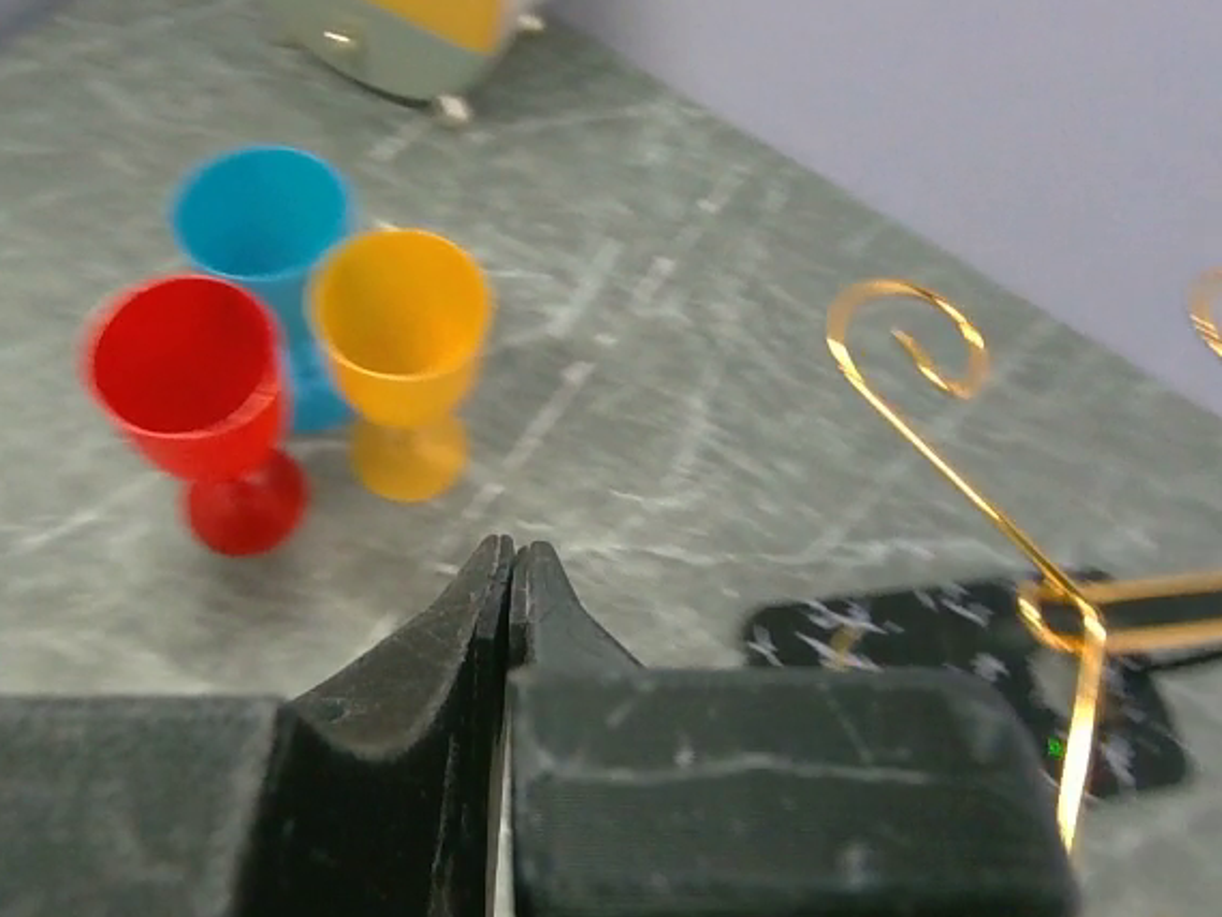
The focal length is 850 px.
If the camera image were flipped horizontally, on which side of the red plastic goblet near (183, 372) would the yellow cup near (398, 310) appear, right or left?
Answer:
left
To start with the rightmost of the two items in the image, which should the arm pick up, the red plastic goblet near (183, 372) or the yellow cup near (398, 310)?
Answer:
the yellow cup
